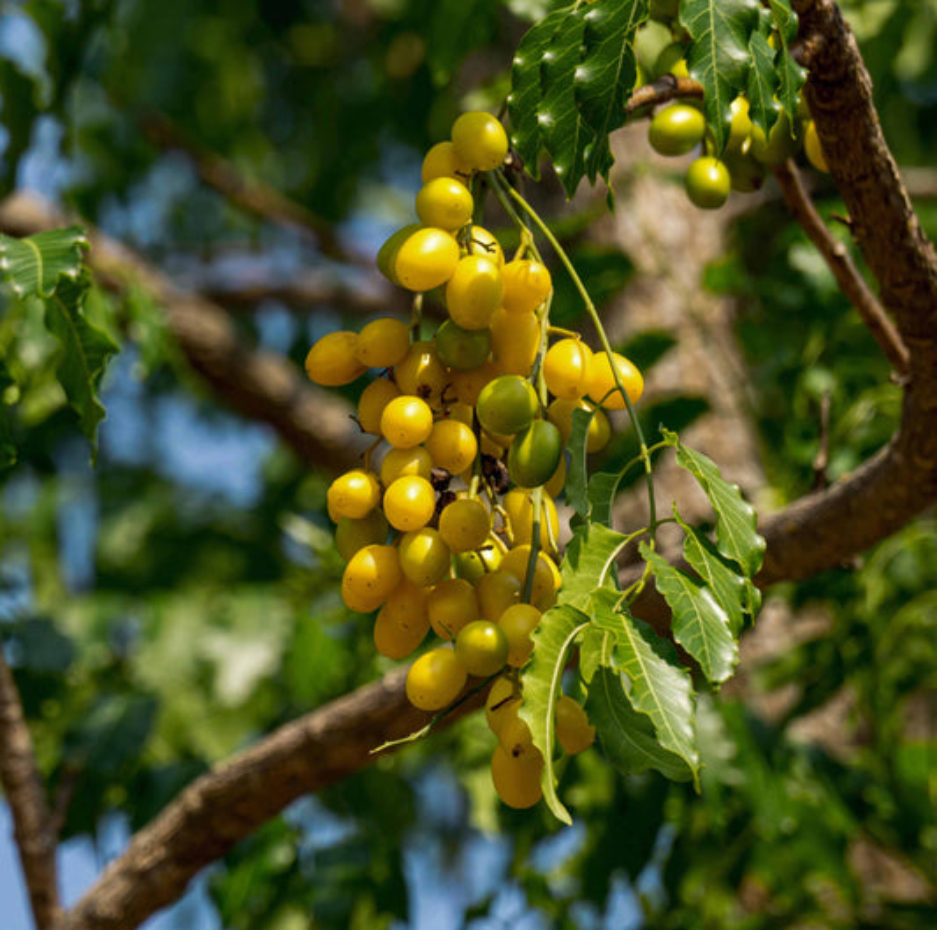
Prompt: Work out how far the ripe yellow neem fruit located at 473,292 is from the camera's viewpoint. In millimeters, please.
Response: approximately 372 millimeters

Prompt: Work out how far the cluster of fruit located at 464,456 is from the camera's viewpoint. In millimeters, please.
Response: approximately 383 millimeters

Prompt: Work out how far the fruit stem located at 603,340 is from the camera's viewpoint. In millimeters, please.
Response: approximately 381 millimeters

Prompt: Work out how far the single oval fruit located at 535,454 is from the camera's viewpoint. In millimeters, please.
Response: approximately 366 millimeters

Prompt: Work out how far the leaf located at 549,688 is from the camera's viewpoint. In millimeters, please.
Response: approximately 340 millimeters

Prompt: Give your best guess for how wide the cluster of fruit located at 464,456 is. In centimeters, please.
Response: approximately 6.2 centimeters

